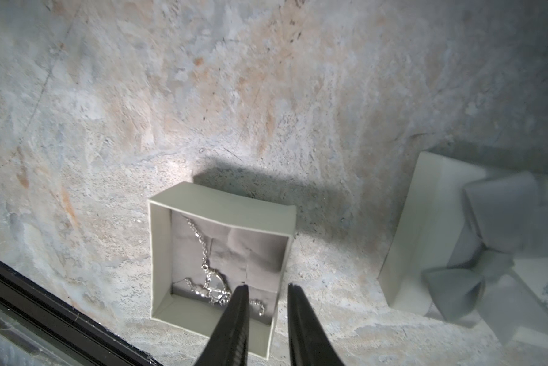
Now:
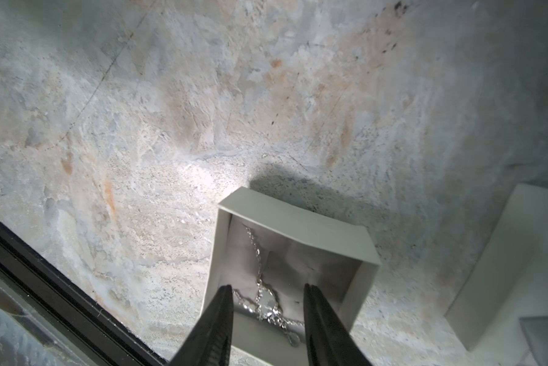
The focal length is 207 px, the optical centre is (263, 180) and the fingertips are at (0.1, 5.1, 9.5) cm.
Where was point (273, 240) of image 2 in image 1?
[213, 227]
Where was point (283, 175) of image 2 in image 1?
[221, 167]
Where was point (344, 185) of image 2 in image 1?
[276, 170]
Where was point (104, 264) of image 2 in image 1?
[74, 270]
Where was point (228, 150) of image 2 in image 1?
[169, 149]
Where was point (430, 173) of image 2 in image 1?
[347, 150]
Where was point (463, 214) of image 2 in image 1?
[380, 185]
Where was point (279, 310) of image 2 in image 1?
[228, 291]
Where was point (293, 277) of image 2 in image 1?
[236, 259]
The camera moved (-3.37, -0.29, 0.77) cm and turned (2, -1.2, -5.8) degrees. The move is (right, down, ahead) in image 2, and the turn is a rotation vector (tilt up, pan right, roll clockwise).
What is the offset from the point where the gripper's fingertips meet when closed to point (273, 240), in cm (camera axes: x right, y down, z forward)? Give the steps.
In image 1: (213, 227)
Lens distortion: small
Corrected for the turn = (213, 227) rotated by (-2, 1.2, 5.8) degrees = (212, 229)
Disparity in x = 212 − 273 = -61 px
Pixels from centre = 212 − 263 = -51 px
Depth = (focal length × move right − pixels from centre × move ahead) / disparity = (207 × (-3.37) − (-51) × 0.77) / (-61) = (-697.59 − (-39.27)) / (-61) = -658.32 / (-61) = 10.8 cm
Right of the camera ≈ 0.5 cm
Down from the camera ≈ 2.9 cm
Offset = (right, down, depth) − fingertips = (0.5, 2.9, 10.8) − (0.1, 5.1, 9.5) = (0.4, -2.2, 1.3) cm
Between the fingers? no
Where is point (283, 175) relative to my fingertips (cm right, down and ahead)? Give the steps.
In image 1: (221, 167)
Lens distortion: small
Corrected for the turn = (221, 167) rotated by (-2, 1.2, 5.8) degrees = (227, 170)
Disparity in x = 227 − 283 = -56 px
Pixels from centre = 227 − 263 = -36 px
Depth = (focal length × move right − pixels from centre × move ahead) / disparity = (207 × (-3.37) − (-36) × 0.77) / (-56) = (-697.59 − (-27.72)) / (-56) = -669.87 / (-56) = 12.0 cm
Right of the camera = (x − centre x) × depth / focal length = (283 − 263) × 12.0 / 207 = 1.2 cm
Down from the camera = (y − centre y) × depth / focal length = (175 − 180) × 12.0 / 207 = -0.3 cm
Offset = (right, down, depth) − fingertips = (1.2, -0.3, 12.0) − (0.1, 5.1, 9.5) = (1.1, -5.4, 2.5) cm
Between the fingers? no
